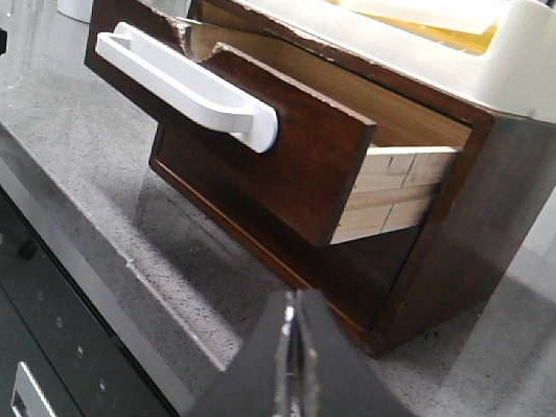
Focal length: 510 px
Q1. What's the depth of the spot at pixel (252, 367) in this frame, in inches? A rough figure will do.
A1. 3 inches

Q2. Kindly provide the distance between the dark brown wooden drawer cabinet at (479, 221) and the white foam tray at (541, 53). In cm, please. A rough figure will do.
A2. 14 centimeters

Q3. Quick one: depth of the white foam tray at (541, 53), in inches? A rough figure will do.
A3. 14 inches

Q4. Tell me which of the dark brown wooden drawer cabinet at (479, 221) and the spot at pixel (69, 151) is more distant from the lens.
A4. The spot at pixel (69, 151)

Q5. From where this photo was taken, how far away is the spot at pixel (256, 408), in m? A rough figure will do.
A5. 0.07 meters

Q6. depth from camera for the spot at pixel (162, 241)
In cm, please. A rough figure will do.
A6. 46 centimeters

